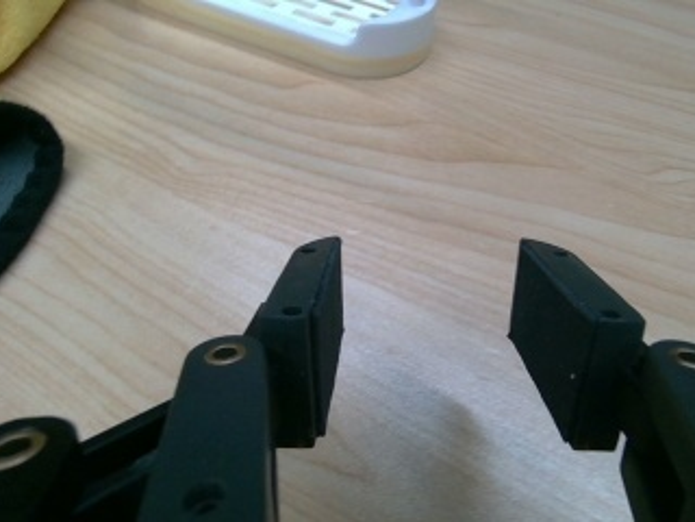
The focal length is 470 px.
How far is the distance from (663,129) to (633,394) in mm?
176

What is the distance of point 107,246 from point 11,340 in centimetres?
3.6

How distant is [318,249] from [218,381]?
0.04 meters

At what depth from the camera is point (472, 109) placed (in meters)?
0.20

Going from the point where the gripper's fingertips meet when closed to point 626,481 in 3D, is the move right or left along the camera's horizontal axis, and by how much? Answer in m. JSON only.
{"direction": "right", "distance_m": 0.023}

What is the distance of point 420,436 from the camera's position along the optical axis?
0.387 feet

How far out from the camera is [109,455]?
65 mm

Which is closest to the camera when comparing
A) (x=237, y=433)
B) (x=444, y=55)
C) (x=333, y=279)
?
(x=237, y=433)

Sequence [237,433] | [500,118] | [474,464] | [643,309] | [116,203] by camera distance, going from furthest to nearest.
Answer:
[500,118]
[116,203]
[643,309]
[474,464]
[237,433]

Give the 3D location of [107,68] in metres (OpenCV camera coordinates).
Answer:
(-0.104, -0.084, 0.216)

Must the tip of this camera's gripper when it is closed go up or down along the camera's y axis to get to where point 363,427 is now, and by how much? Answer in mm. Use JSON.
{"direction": "down", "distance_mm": 36}

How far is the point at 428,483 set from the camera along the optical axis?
0.365 ft

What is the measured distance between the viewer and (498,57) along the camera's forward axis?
22.7cm

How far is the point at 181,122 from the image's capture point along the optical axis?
0.19 m

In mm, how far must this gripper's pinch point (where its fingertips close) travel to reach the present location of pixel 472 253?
48

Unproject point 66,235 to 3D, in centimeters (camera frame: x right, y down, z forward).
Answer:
(-8.8, -0.8, 15.7)

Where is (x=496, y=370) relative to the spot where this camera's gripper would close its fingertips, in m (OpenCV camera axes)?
(0.022, 0.024, 0.017)

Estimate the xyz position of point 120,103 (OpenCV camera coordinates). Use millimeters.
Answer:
(-92, -64, 200)

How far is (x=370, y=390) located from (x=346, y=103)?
5.01 inches

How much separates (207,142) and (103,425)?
0.351ft

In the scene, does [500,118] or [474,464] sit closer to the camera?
[474,464]

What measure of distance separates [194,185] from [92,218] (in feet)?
0.11

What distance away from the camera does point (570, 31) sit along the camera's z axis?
24.5cm

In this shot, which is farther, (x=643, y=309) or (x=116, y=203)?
(x=116, y=203)

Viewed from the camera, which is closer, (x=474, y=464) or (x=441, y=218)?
(x=474, y=464)

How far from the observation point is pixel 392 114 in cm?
19.7

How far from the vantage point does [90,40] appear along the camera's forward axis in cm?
22.9
